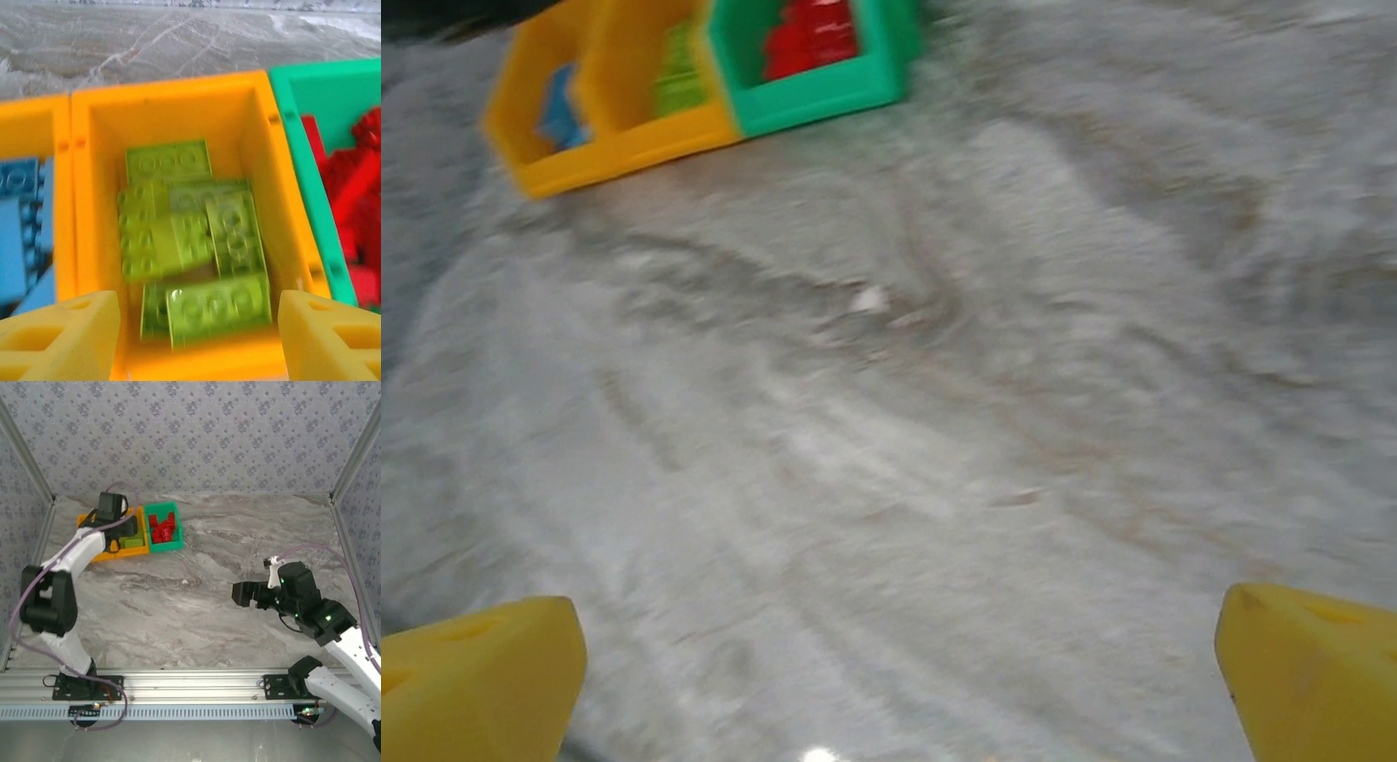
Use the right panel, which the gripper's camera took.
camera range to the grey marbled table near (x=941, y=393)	343 mm.
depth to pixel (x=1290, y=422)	263 mm.
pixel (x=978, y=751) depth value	280 mm.
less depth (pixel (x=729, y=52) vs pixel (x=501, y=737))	Pixel (x=501, y=737).
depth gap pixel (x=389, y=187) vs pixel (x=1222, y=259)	368 mm.
